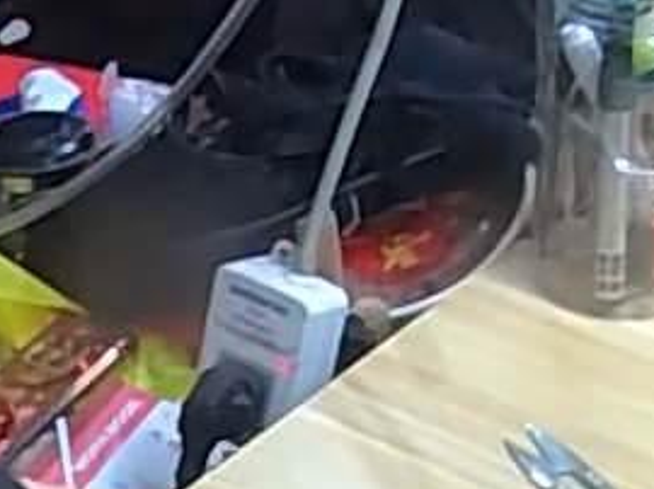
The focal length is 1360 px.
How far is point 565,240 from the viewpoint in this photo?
68.8cm

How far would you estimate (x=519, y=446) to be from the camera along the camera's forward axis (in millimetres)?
566

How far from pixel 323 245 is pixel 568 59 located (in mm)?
149

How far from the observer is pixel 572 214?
0.680 m

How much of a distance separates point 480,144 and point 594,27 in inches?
5.77

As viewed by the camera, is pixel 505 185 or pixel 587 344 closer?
pixel 587 344

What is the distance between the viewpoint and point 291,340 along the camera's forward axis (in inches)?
25.39

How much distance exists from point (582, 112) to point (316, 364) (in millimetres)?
171

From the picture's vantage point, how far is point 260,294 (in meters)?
0.656

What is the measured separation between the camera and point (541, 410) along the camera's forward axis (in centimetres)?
58.4

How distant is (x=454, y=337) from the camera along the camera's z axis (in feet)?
2.082

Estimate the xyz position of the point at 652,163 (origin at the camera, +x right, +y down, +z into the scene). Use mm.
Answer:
(150, -38, 623)

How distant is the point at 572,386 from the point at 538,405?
0.075 feet

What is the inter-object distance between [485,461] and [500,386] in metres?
0.049

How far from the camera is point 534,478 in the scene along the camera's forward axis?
0.550m

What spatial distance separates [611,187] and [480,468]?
0.148 m

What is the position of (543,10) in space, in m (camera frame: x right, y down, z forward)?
(0.100, -0.107, 0.632)

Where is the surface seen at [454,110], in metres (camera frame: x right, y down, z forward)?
(0.069, -0.073, 0.748)

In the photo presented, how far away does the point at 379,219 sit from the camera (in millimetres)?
728
